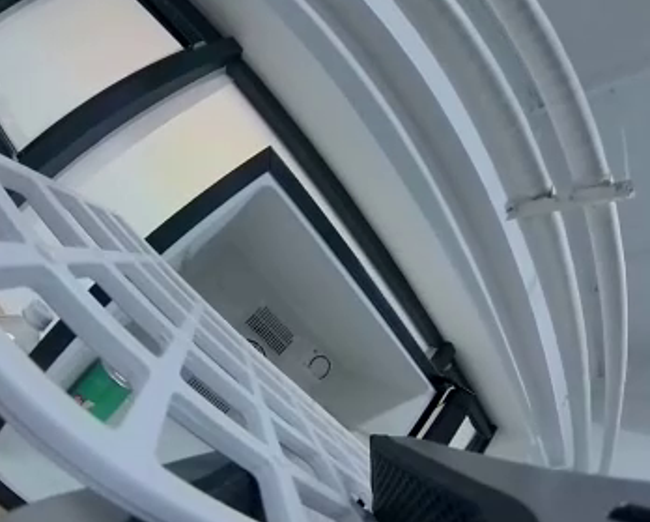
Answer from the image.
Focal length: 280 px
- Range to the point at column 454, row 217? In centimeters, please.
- 105.7 centimeters
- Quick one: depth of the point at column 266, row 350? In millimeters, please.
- 468 millimeters
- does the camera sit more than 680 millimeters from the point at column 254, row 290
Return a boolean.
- false
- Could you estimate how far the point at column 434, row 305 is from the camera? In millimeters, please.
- 1253 millimeters
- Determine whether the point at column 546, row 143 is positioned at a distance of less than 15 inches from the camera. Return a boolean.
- false
